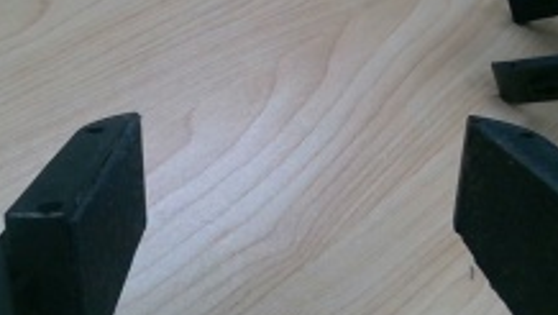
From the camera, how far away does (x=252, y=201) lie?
0.751 feet

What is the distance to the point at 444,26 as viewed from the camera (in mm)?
316

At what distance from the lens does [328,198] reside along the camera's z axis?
0.779ft

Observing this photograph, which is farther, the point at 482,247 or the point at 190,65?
the point at 190,65

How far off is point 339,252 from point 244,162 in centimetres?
5.4

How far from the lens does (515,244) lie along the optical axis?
8.8 cm

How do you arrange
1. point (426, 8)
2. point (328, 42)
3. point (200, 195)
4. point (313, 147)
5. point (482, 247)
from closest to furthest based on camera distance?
point (482, 247), point (200, 195), point (313, 147), point (328, 42), point (426, 8)

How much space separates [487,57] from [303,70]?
109 millimetres

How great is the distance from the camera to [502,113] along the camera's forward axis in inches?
11.36

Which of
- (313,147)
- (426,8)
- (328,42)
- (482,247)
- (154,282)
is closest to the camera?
(482,247)

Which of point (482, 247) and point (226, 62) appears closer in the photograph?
point (482, 247)

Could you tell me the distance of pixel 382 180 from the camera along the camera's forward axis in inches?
9.77

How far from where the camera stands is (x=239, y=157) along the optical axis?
23.9 centimetres

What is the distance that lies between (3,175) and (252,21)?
0.143 meters

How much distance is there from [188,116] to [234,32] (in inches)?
2.35

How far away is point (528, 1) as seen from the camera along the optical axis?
0.319 m

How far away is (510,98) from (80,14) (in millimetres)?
219

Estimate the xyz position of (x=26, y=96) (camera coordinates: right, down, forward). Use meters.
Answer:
(-0.109, -0.026, 0.232)

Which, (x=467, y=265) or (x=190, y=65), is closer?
(x=467, y=265)

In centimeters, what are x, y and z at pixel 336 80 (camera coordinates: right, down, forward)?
(2.8, -3.8, 27.6)

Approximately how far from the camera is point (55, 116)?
0.230 metres

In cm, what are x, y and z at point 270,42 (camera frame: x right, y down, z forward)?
(-0.5, -5.9, 28.0)
